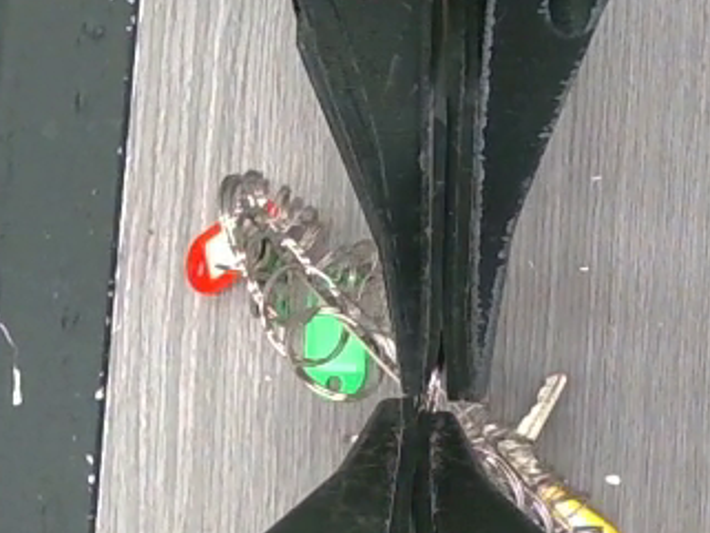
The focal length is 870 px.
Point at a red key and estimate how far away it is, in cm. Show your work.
Location: (209, 257)
Edges: (198, 236), (221, 291)
Apparent span = sqrt((221 - 198)**2 + (291 - 236)**2) = 60 px
Actual span ~ 2.1 cm
Distance from the camera = focal length * actual span / apparent span = 870 * 2.1 / 60 = 30.4 cm
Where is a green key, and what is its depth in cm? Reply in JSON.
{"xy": [341, 359], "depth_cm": 31.3}
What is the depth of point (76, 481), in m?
0.31
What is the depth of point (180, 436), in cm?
31.4
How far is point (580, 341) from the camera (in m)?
0.32
